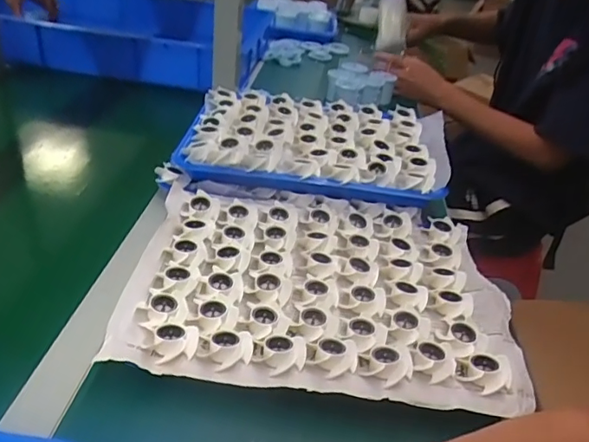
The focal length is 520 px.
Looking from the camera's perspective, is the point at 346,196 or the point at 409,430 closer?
the point at 409,430

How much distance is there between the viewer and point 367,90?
1024 millimetres

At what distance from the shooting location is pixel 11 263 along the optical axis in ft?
4.011

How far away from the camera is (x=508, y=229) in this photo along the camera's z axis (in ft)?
3.695

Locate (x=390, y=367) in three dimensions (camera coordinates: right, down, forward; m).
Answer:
(0.077, 0.118, 0.415)

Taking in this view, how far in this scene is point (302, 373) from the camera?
0.413 m

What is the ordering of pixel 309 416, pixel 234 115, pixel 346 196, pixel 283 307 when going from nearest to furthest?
pixel 309 416
pixel 283 307
pixel 346 196
pixel 234 115

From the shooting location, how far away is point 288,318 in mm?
460

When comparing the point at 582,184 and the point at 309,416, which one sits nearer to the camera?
the point at 309,416

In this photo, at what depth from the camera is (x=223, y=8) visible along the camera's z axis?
93.2 cm

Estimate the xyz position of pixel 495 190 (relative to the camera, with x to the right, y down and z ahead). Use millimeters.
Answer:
(448, -68, 1147)

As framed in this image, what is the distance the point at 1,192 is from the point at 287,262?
0.891 m

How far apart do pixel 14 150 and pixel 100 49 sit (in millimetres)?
303

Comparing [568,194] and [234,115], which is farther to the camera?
[568,194]

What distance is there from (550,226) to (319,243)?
2.738ft

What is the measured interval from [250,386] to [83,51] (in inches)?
33.25

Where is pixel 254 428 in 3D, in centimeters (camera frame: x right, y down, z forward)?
(-3.1, 15.7, 39.1)

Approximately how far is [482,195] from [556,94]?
0.978ft

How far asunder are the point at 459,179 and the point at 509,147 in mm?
137

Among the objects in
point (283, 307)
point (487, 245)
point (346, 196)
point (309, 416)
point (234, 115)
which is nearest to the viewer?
point (309, 416)

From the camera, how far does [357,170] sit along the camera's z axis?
61.9 centimetres

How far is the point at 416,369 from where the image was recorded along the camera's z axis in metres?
0.432

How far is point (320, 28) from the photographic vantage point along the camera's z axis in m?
1.518
